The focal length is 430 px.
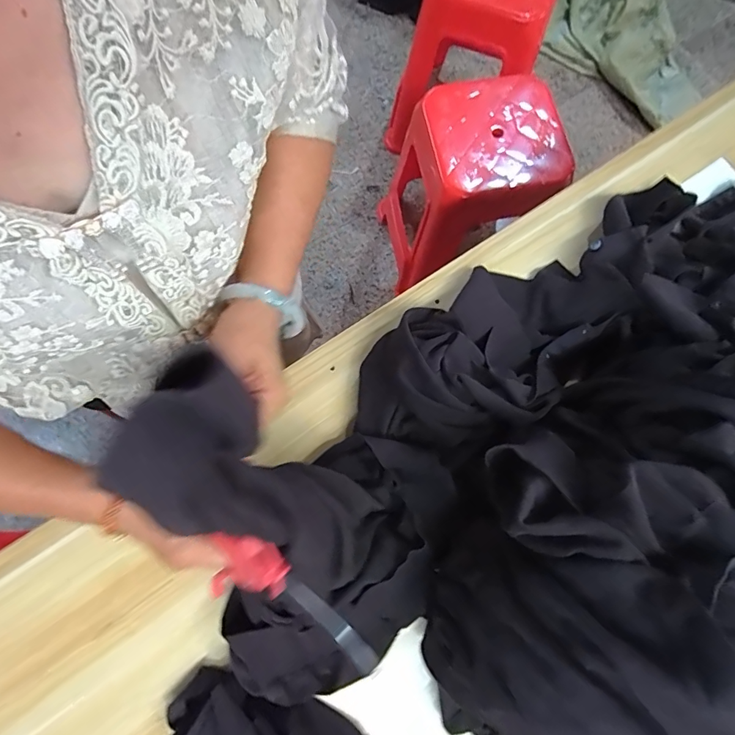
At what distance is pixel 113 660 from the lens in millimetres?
502

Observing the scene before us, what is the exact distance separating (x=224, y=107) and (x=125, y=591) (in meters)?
0.553

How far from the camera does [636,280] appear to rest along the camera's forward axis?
22.43 inches

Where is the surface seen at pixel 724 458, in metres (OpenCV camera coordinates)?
(0.314, 0.080, 0.380)

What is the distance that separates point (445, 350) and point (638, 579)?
0.950 ft

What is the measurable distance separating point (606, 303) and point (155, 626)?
0.695 m

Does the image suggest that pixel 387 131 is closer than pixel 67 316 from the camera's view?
No

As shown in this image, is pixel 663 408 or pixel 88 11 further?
pixel 663 408

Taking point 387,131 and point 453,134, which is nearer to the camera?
point 453,134

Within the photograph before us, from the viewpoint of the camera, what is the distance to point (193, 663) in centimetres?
50.8

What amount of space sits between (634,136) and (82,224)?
190.7cm

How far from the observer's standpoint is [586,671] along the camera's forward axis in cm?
31.6

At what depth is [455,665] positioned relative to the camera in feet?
1.296

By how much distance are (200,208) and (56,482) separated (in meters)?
0.242

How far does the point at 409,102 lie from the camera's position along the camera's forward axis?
140.5cm

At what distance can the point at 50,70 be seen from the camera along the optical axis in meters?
0.185

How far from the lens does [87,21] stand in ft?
0.592

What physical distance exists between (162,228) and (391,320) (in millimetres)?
393

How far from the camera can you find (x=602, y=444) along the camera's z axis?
449 mm

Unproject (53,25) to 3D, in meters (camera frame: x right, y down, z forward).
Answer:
(-0.128, -0.140, 0.177)

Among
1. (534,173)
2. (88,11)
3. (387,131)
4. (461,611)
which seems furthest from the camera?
(387,131)

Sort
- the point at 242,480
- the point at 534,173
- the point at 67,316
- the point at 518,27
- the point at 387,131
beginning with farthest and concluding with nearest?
the point at 387,131, the point at 518,27, the point at 534,173, the point at 242,480, the point at 67,316

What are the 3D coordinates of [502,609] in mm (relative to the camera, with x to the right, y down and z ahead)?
(116, 208, 371)
